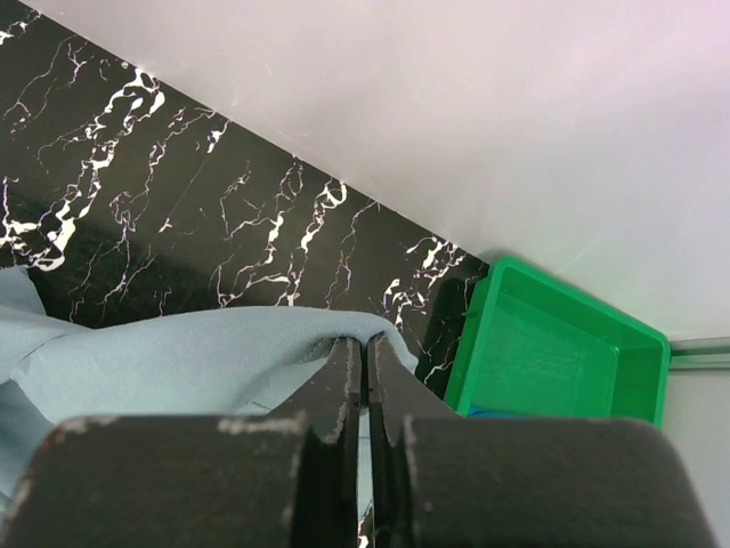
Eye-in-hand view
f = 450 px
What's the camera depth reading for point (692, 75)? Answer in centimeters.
24.2 centimetres

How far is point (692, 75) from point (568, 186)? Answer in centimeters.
12.5 centimetres

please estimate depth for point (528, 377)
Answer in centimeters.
51.6 centimetres

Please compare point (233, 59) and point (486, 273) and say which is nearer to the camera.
point (233, 59)

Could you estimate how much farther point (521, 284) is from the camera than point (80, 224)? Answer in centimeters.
9.5 centimetres

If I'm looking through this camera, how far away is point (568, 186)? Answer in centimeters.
36.1 centimetres

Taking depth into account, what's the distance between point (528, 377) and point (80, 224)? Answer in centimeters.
48.8 centimetres

